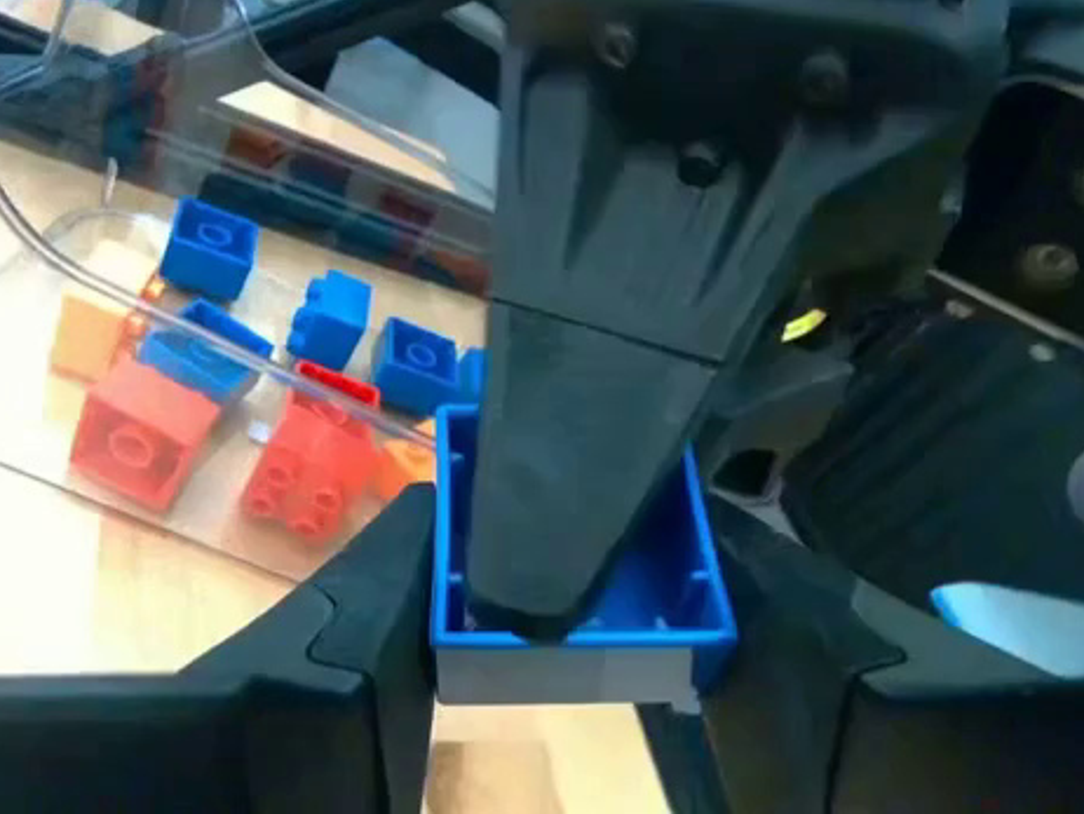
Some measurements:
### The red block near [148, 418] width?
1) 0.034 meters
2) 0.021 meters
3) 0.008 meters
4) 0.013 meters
1)

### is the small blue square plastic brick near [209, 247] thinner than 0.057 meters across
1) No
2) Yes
2)

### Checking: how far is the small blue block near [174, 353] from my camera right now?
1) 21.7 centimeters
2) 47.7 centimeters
1)

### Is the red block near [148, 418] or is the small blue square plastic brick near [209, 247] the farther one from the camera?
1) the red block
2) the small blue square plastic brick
2)

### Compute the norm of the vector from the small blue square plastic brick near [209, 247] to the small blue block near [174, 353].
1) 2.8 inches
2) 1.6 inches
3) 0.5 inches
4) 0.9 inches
1)

